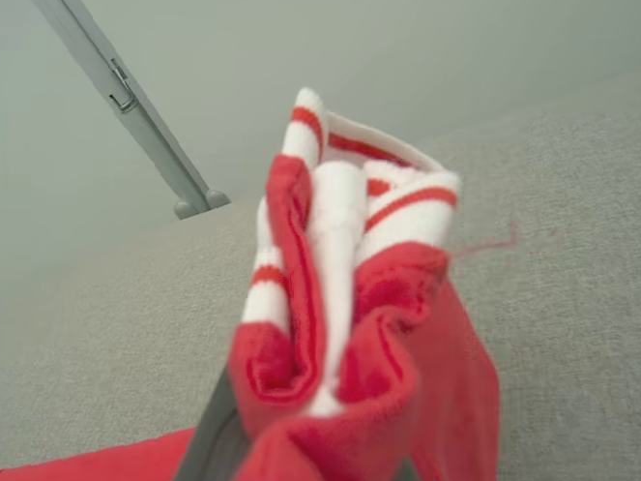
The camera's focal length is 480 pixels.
Question: dist the spot at x=531, y=406 to the spot at x=530, y=326 (inches)?
Answer: Roughly 1.5 inches.

Question: dist the spot at x=148, y=130 to the spot at x=626, y=235 (inches)?
Answer: Roughly 27.9 inches.

Question: dist the spot at x=541, y=273 to the spot at x=65, y=193 (inches)?
Answer: Roughly 35.6 inches.

